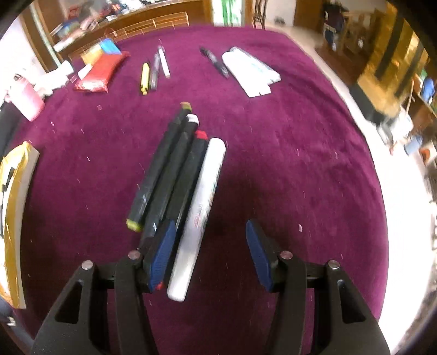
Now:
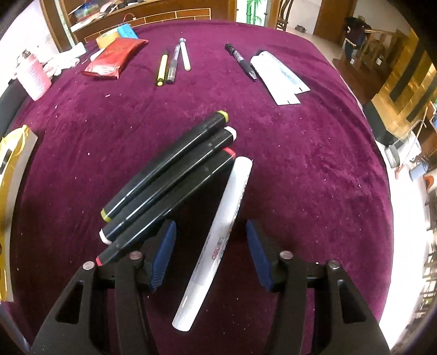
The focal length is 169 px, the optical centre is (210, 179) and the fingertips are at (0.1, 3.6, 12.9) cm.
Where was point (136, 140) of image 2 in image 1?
[129, 143]
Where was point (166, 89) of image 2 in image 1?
[150, 96]
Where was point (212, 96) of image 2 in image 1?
[190, 96]
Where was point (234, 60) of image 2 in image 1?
[209, 62]
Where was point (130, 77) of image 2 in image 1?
[118, 89]
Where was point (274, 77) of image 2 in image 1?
[245, 70]
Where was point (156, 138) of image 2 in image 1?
[146, 140]
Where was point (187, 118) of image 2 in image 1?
[170, 119]
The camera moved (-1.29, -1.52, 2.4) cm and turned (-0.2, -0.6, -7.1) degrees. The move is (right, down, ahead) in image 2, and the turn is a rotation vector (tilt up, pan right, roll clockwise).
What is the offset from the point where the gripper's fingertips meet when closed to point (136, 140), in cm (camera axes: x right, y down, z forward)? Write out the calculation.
Match in image 1: (129, 143)
Lens distortion: too large to triangulate
Estimated depth ≈ 16.2 cm
Right of the camera ≈ -7.7 cm
Down from the camera ≈ -4.2 cm
Offset = (right, down, depth) − fingertips = (-7.7, -4.2, 16.2) − (0.1, 3.6, 12.9) = (-7.8, -7.8, 3.3) cm
Between the fingers? no
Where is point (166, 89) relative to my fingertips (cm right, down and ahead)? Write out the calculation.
Match in image 1: (150, 96)
Lens distortion: too large to triangulate
Estimated depth ≈ 19.4 cm
Right of the camera ≈ -5.7 cm
Down from the camera ≈ -11.8 cm
Offset = (right, down, depth) − fingertips = (-5.7, -11.8, 19.4) − (0.1, 3.6, 12.9) = (-5.8, -15.4, 6.5) cm
Between the fingers? no
